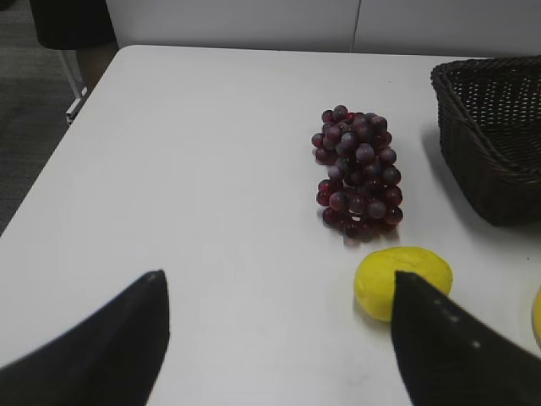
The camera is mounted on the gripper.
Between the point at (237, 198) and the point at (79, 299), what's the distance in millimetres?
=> 173
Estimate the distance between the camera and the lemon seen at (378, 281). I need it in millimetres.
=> 311
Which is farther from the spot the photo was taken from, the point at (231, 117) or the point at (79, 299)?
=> point at (231, 117)
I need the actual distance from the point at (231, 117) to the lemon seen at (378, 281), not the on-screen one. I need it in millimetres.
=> 300
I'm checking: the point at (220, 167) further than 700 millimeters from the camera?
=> no
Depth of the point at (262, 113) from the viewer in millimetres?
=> 533
